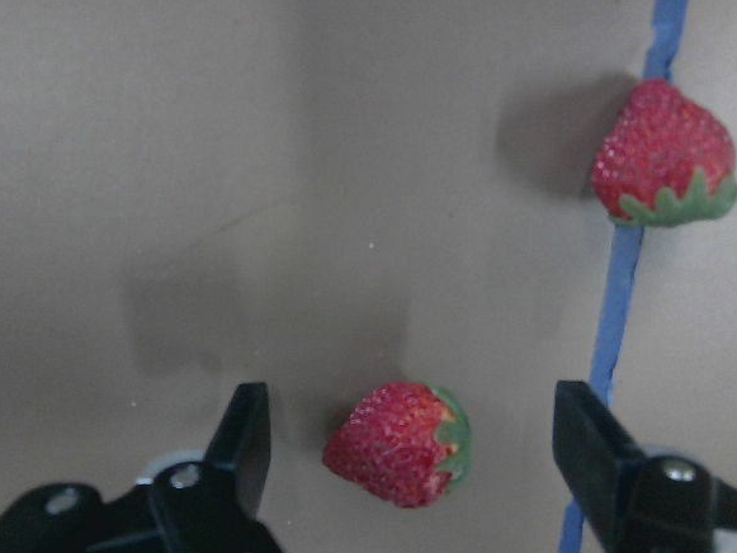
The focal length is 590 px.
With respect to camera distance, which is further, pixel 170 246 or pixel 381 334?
pixel 381 334

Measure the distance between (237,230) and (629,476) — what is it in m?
0.10

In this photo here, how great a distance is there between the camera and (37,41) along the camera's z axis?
0.361 ft

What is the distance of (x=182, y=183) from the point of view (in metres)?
0.13

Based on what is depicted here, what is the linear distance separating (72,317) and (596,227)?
0.444 feet

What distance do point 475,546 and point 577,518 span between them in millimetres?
40

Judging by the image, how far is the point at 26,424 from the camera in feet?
0.46

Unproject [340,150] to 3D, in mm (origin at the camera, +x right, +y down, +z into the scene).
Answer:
(-6, -29, 135)

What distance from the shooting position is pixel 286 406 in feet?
0.52

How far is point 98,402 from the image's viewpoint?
14.2 centimetres

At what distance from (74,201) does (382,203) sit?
0.222 feet

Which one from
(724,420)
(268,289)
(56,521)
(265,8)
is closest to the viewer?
(56,521)

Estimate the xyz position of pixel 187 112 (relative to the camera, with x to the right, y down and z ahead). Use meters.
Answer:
(-0.038, -0.034, 0.122)

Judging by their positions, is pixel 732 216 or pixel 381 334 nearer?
pixel 381 334

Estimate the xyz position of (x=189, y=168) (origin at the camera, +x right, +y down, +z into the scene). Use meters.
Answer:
(-0.038, -0.023, 0.127)

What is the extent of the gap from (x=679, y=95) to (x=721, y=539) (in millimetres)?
100

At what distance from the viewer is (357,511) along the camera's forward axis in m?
0.18

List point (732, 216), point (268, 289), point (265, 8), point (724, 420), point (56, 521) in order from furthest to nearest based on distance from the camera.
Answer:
point (724, 420)
point (732, 216)
point (268, 289)
point (265, 8)
point (56, 521)

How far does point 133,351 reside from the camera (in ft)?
0.46

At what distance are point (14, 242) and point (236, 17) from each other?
6.5 cm

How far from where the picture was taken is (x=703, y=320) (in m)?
0.19

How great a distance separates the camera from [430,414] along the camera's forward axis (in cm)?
14.9
